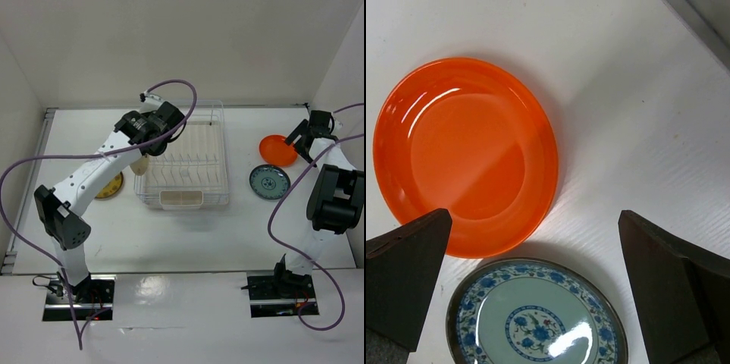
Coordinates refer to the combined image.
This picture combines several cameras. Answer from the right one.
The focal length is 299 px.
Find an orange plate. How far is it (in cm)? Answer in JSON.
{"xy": [466, 155], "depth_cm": 23.1}
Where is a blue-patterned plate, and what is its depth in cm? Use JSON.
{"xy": [538, 319], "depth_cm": 24.6}
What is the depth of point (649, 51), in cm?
19.5
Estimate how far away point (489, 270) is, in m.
0.24
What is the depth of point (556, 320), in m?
0.24
